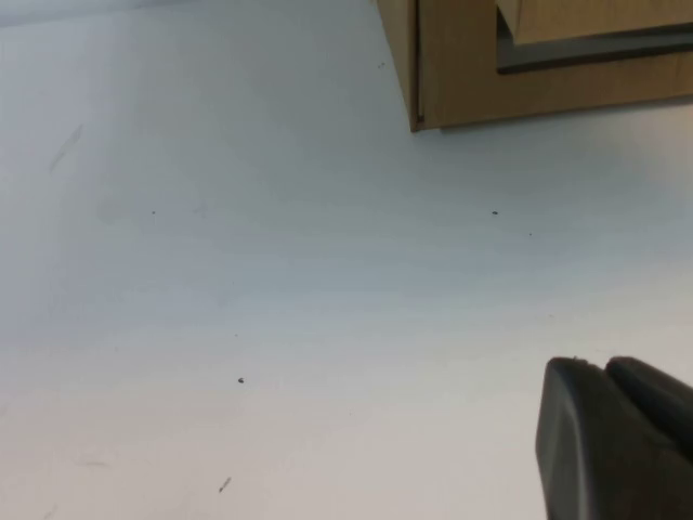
- Identify whichever of the surface at x=460, y=37 and the surface at x=592, y=462 lies farther from the camera.
- the surface at x=460, y=37
- please estimate depth for the surface at x=661, y=340
In cm, please.
- 28 cm
- What is the depth value of the surface at x=626, y=339 (cm)?
- 28 cm
- Is the surface at x=471, y=464 located more distant from the camera compared to the surface at x=109, y=231?
- no
- Please tell me the depth of the surface at x=668, y=34 as seen from the camera. In cm, please.
- 39 cm
